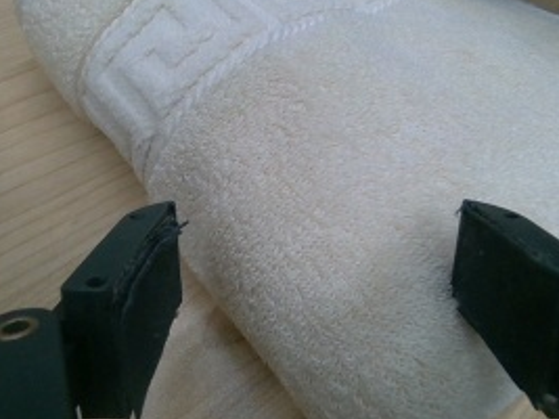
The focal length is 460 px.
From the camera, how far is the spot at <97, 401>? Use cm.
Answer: 6.9 cm
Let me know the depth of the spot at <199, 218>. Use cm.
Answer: 12.3 cm
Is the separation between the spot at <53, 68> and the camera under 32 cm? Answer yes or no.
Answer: yes
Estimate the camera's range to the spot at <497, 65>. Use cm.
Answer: 15.0 cm
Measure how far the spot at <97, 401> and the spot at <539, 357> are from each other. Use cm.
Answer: 6.9 cm
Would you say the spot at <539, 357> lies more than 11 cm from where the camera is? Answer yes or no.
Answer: no
